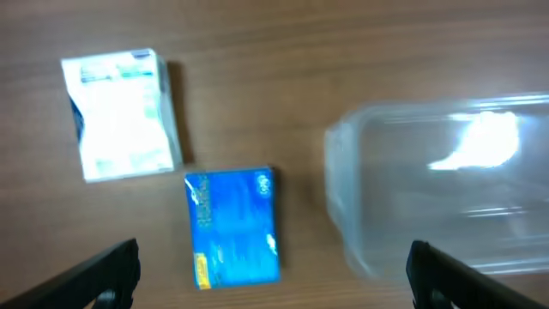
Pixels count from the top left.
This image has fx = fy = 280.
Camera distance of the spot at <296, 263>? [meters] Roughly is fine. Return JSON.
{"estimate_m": 0.31}
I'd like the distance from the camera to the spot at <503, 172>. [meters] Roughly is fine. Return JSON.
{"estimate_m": 0.31}
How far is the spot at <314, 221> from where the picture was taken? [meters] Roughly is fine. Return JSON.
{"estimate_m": 0.30}
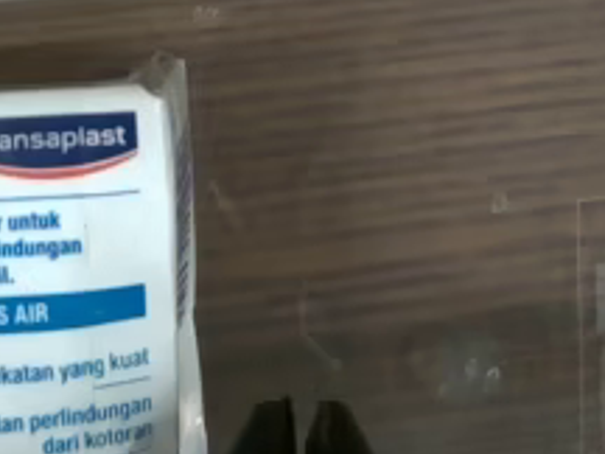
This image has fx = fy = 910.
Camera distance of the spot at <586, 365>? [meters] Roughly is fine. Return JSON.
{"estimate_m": 0.14}
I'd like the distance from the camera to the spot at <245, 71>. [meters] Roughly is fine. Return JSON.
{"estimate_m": 0.13}
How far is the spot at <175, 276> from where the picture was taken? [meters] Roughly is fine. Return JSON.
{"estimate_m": 0.09}
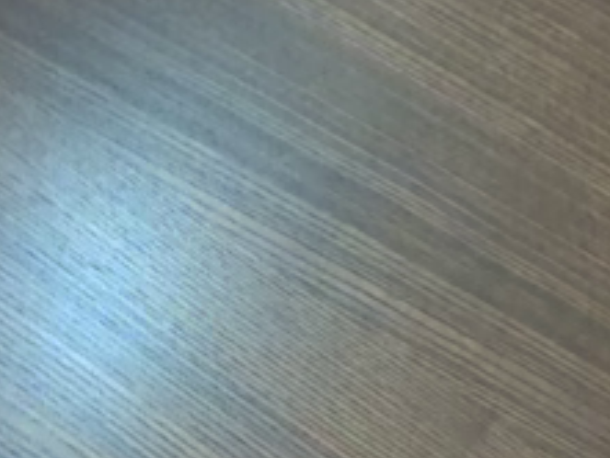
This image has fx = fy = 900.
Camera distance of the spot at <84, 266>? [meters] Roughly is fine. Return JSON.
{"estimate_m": 0.32}
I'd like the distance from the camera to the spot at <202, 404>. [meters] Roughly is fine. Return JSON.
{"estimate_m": 0.30}
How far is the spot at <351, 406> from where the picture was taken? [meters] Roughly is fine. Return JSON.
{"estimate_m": 0.30}
